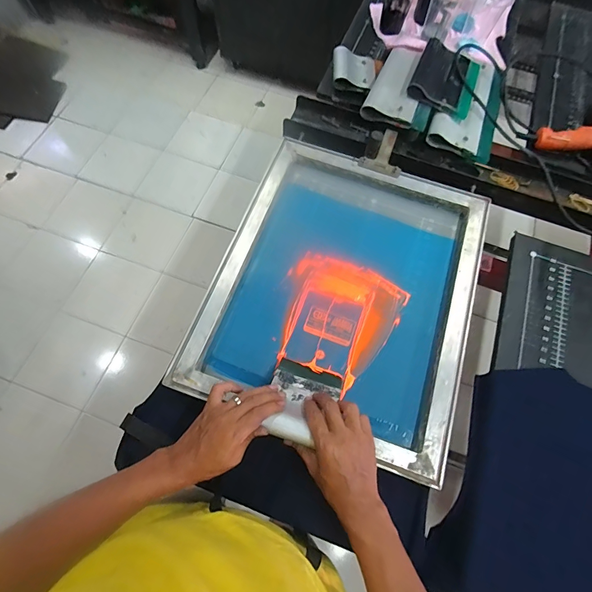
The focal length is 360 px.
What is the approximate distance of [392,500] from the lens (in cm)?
51.8

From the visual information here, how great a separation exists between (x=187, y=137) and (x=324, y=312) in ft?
4.91

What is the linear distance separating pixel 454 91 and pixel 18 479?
169.2 centimetres

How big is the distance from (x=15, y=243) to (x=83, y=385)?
2.437 feet

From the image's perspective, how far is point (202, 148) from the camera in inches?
67.40

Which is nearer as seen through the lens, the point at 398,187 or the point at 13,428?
the point at 398,187

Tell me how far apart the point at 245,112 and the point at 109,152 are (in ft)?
2.31

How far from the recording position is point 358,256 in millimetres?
646

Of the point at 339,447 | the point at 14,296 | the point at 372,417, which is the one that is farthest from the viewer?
the point at 14,296

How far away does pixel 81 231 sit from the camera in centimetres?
157.9

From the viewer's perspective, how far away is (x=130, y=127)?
1.77 meters

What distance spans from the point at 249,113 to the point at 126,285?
107.5 centimetres

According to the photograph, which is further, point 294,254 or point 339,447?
point 294,254

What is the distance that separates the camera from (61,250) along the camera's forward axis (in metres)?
1.55

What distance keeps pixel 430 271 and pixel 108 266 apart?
52.23 inches

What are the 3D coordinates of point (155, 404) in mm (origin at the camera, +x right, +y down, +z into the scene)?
(-217, 167, 553)

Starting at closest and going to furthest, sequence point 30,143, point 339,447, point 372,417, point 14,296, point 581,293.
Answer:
point 339,447
point 372,417
point 581,293
point 14,296
point 30,143

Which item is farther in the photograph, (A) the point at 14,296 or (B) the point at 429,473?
(A) the point at 14,296

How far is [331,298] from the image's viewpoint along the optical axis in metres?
0.61

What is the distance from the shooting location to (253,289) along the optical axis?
0.61m

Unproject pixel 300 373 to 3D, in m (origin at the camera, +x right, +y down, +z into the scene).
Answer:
(0.007, 0.118, 0.551)

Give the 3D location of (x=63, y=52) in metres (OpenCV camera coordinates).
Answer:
(-1.259, -1.320, 1.945)

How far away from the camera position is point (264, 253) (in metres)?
0.64
